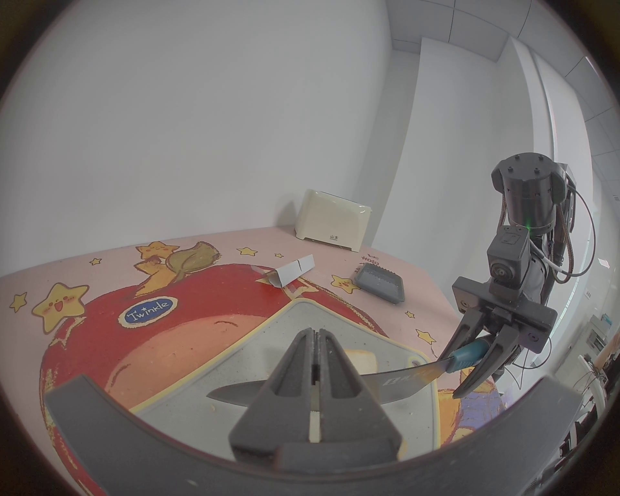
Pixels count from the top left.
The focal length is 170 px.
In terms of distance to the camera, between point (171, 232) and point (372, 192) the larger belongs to point (372, 192).
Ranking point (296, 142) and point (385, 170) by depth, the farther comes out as point (385, 170).
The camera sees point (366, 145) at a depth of 1.30 meters.
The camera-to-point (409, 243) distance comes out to 1.25 meters.
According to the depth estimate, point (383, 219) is 1.28 meters from the camera.
